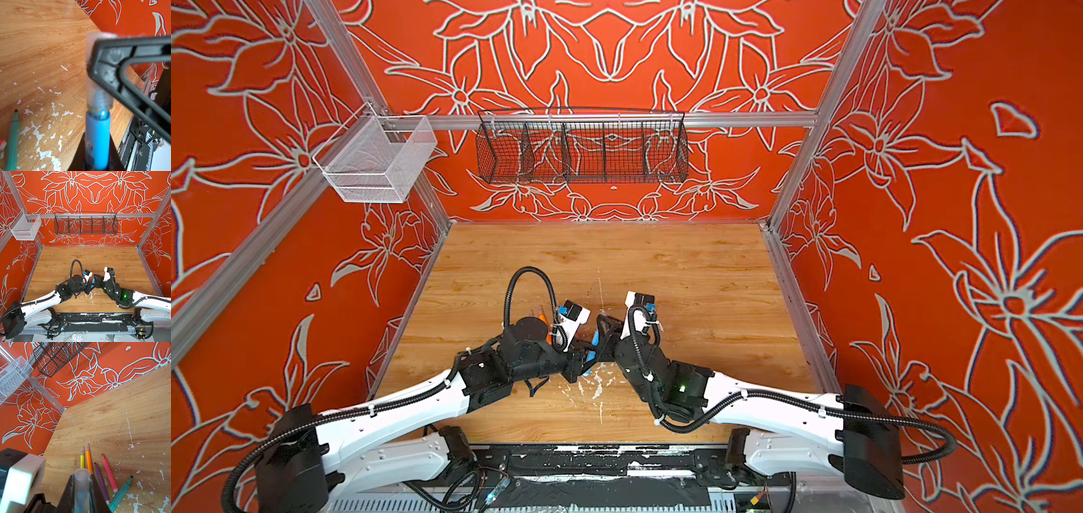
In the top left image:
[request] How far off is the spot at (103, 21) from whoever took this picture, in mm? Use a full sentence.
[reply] The depth of the spot at (103, 21) is 617 mm.
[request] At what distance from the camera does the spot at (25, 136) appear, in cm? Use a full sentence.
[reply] The estimated depth of the spot at (25, 136) from the camera is 21.5 cm.
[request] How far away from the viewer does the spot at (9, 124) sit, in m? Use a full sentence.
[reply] Measured from the camera, the spot at (9, 124) is 0.213 m away.
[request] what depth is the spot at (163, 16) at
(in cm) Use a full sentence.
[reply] From the viewpoint of this photo, the spot at (163, 16) is 42.6 cm away.
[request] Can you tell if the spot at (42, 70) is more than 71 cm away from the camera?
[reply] no
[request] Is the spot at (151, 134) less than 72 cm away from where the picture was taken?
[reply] yes
